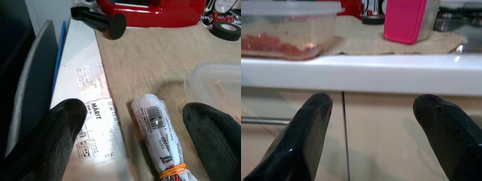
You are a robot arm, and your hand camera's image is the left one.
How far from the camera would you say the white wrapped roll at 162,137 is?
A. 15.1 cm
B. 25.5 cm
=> A
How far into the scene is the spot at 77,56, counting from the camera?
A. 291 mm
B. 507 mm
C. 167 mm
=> A
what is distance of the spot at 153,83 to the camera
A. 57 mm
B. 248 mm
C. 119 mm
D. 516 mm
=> B
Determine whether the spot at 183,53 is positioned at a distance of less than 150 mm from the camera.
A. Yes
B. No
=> B
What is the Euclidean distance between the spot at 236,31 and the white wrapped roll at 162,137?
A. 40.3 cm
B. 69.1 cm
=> A
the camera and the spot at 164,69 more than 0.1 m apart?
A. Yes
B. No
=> A
